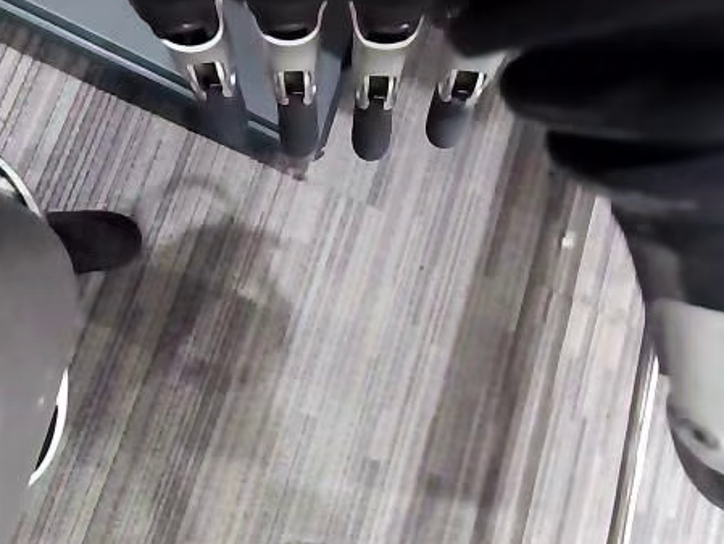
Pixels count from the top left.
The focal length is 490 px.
**camera to the spot at pixel <94, 5> distance pls
Use centimeters. Round it. Spell it out.**
forty-one centimetres

**What distance separates the spot at pixel <681, 221> from the camera? Use centimeters. Round it. Spell it out.**
seven centimetres

**What's the distance from my viewpoint to the spot at pixel <700, 167>? Use centimeters. Round it. Spell it out.**
six centimetres

**Looking at this photo, what's the depth of the spot at pixel <408, 515>? Use centimeters. Round it. Spell it out.**
sixty-eight centimetres

**In the actual world, the spot at pixel <694, 176> is how far from the spot at pixel <681, 221>? Use centimeters. Round it. Spell it out.**
one centimetre

**How much extra distance from the camera does the spot at pixel <70, 87> have compared with the spot at pixel <694, 176>? Use centimeters. Round it. Spell it out.**
forty-five centimetres

**Work out how far the spot at pixel <266, 520> is from the camera's viewpoint. Use centimeters. Round it. Spell it out.**
sixty centimetres

**Say how far the spot at pixel <700, 167> is from the spot at pixel <408, 515>. Use centimeters. Round it. Spell it out.**
seventy-one centimetres

